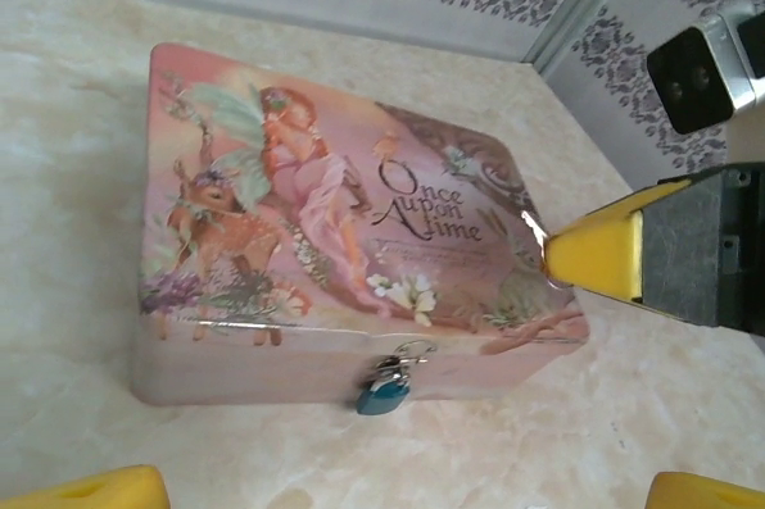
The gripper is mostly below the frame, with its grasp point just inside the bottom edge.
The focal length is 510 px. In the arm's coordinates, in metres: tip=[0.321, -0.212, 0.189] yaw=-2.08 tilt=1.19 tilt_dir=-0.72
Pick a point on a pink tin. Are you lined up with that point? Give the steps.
Pink tin: pixel (322, 192)
Going straight down, the gripper lands: below the image
Offset right in the image ~ -0.007 m
Offset up in the image ~ 0.181 m
Image right, in the arm's axes = (cos(yaw), sin(yaw)) = (cos(-2.08), sin(-2.08)) = (-0.487, -0.873)
Image up, in the arm's axes = (-sin(yaw), cos(yaw)) = (0.873, -0.487)
Move = offset right * image right + offset up * image up = -0.007 * (-0.487, -0.873) + 0.181 * (0.873, -0.487) = (0.161, -0.082) m
Target = tip + move = (0.321, -0.212) + (0.161, -0.082) = (0.482, -0.294) m
Length of the move = sqrt(0.161**2 + (-0.082)**2) = 0.181 m
Lined up (within 0.02 m)? 0.181 >= 0.02, so no
